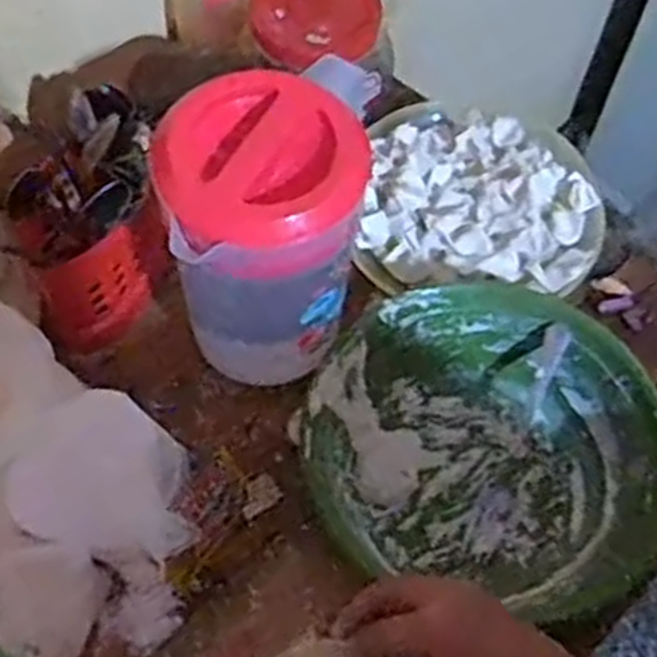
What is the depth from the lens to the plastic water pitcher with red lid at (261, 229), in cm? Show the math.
Edges: (261, 69), (261, 387)
Actual size across the line of sight ≈ 21.0 cm
Size in pixels = 387 − 69 = 318 px
Focal length ≈ 940 px
Distance from the camera = focal length × actual size / size in pixels = 940 × 21.0 / 318 = 62.1 cm
